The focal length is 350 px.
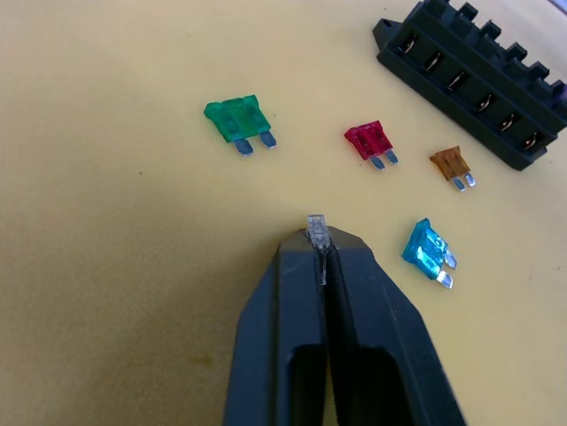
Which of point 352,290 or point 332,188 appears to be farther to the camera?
point 332,188

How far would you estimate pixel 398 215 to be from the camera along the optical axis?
0.412ft

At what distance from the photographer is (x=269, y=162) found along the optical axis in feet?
0.370

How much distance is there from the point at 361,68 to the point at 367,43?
0.079ft

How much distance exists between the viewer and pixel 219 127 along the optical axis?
114 millimetres

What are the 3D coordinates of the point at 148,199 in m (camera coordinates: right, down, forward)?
(-0.036, -0.004, 0.093)

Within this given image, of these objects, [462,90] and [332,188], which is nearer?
[332,188]

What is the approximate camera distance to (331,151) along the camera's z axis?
0.129 metres

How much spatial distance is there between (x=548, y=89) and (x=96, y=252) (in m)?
0.205

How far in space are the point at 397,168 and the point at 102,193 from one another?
4.17 inches

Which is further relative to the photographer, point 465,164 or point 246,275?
point 465,164

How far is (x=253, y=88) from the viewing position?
12.8 centimetres

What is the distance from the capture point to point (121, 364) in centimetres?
7.4

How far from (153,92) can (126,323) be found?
0.070 metres

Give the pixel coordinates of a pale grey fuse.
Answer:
(318, 233)

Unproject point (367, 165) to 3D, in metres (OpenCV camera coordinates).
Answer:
(0.032, -0.018, 0.133)

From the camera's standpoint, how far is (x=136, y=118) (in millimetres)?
102

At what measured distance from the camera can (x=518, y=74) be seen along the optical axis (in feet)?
0.551
